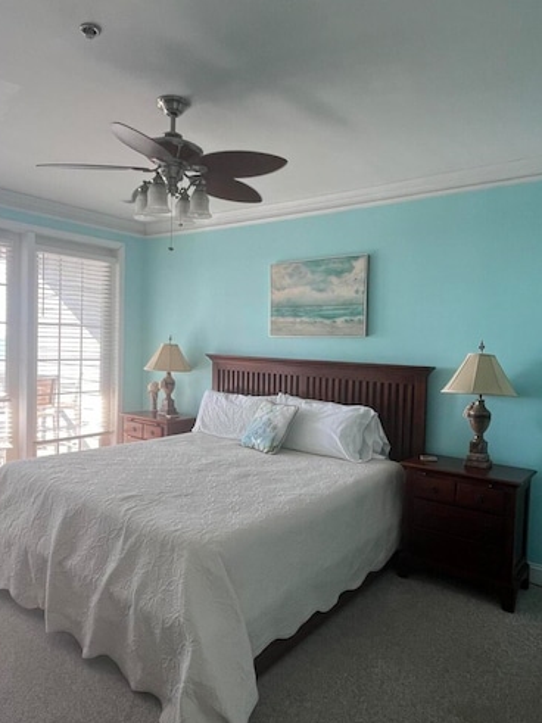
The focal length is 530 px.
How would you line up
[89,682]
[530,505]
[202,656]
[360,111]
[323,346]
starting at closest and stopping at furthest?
[202,656], [89,682], [360,111], [530,505], [323,346]

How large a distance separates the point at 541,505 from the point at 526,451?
34cm

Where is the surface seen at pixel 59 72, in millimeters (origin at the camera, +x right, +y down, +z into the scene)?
(-907, -1241, 2327)

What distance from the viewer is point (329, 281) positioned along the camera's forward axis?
4.11 metres

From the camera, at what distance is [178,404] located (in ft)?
17.2

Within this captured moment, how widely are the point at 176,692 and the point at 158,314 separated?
3.94 m

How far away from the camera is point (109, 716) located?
2012 millimetres

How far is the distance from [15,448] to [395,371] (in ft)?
11.0

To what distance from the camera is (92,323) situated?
5.16 metres

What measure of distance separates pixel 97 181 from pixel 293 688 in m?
3.46

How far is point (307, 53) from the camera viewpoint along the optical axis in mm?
2107

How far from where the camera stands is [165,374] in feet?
16.9

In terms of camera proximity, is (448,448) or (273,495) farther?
(448,448)

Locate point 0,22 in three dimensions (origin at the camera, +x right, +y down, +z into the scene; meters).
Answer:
(-0.98, -1.23, 1.98)

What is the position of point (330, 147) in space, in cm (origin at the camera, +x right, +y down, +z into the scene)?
(35, -125, 312)

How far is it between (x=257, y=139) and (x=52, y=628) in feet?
8.91

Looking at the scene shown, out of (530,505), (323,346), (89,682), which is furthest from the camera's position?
(323,346)

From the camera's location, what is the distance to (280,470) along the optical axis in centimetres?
313

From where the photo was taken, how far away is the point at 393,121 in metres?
2.73

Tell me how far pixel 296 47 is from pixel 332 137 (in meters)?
0.92

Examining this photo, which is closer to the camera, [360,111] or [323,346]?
[360,111]

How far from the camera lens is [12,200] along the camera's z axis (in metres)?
4.38

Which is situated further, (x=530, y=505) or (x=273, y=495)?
(x=530, y=505)
